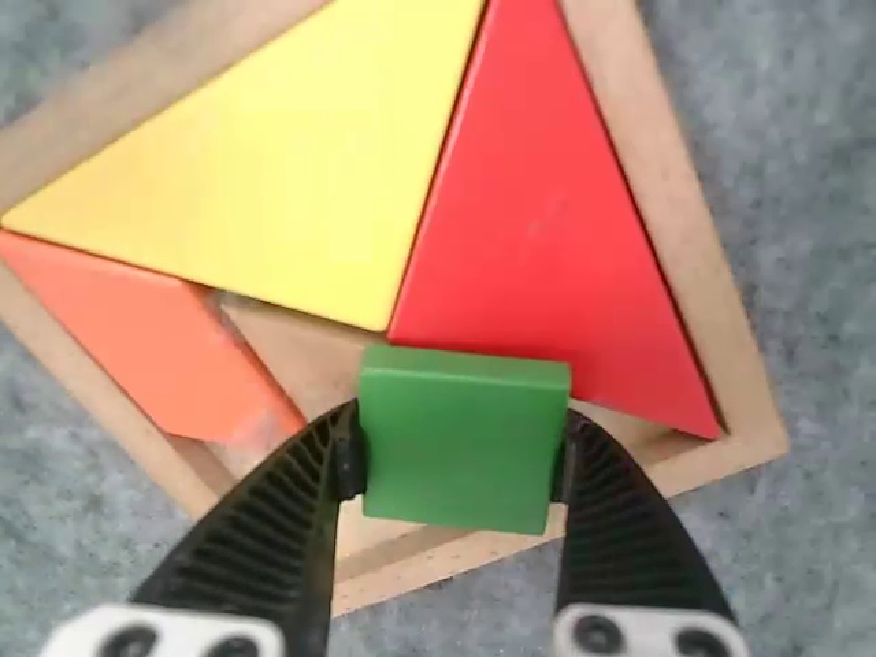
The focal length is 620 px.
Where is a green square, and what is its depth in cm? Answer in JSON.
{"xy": [467, 411], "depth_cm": 11.0}
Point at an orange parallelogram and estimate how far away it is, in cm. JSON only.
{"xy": [123, 342], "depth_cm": 12.1}
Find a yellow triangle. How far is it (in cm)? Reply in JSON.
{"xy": [286, 178], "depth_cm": 10.3}
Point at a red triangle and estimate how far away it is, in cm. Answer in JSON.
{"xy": [548, 234], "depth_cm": 10.7}
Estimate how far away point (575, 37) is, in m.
0.094
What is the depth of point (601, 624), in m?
0.075
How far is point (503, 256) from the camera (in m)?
0.109
